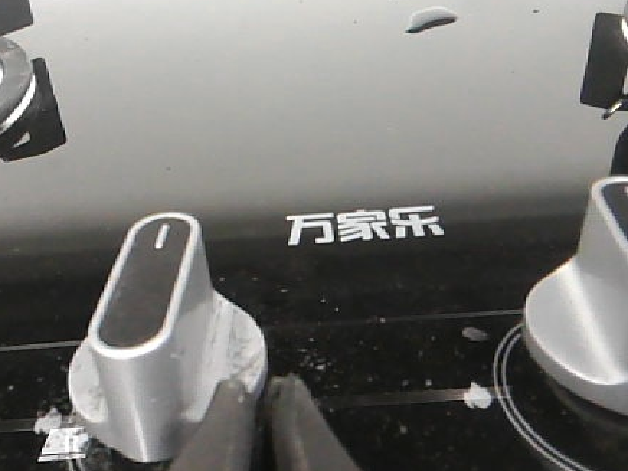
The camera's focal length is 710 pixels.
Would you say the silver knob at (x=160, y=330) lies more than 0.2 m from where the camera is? no
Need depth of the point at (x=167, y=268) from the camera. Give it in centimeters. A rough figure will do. 15
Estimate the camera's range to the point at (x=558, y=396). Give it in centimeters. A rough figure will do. 17
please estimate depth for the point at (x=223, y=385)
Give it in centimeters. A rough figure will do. 10
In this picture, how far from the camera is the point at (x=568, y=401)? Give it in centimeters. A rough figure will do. 17
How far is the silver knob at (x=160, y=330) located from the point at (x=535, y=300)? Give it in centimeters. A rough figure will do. 9
